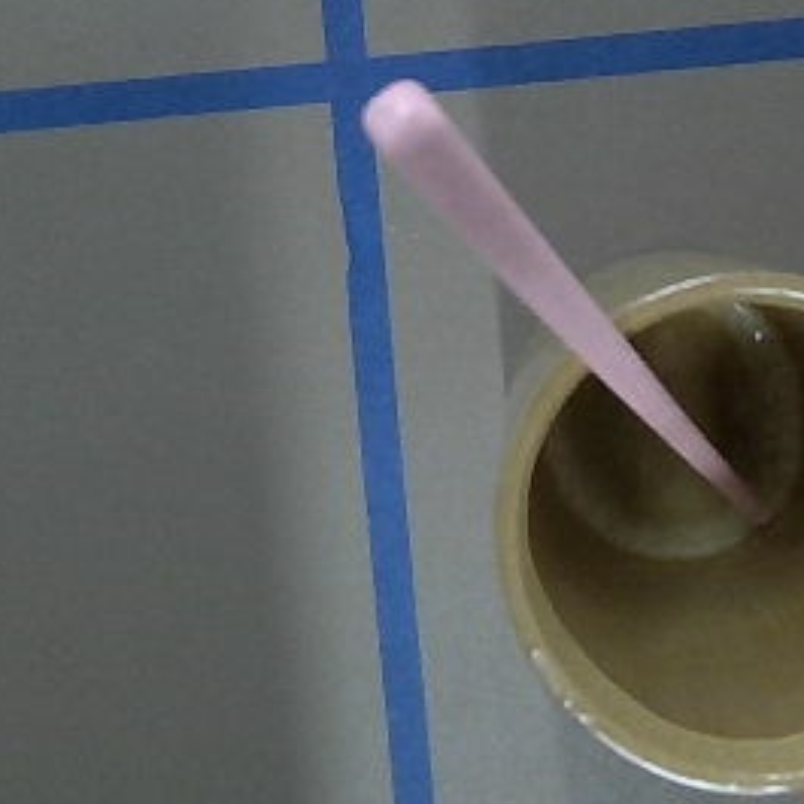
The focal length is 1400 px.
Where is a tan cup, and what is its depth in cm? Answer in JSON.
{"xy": [735, 656], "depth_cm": 26.5}
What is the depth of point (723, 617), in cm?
29.1
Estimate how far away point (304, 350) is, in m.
0.34
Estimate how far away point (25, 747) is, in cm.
34.8
